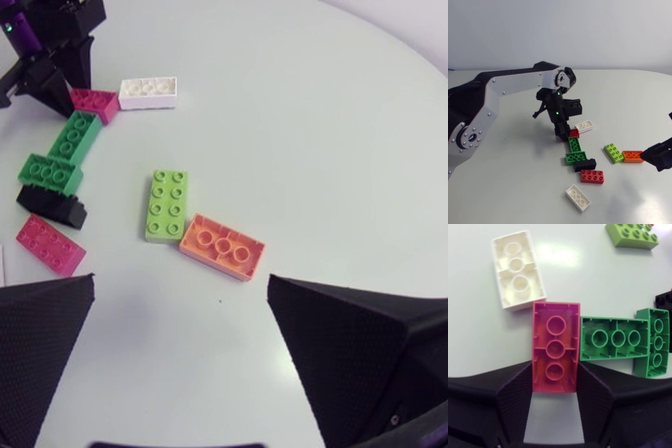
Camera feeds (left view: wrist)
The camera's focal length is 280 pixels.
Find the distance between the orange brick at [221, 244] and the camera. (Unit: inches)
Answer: 9.1 inches
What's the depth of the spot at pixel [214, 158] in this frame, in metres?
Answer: 0.275 metres
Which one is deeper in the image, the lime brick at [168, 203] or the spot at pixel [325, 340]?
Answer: the lime brick at [168, 203]
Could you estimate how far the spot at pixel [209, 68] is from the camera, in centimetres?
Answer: 32.3 centimetres
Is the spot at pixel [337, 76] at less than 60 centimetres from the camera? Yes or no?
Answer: yes
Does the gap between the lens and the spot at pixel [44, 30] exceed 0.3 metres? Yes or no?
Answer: no
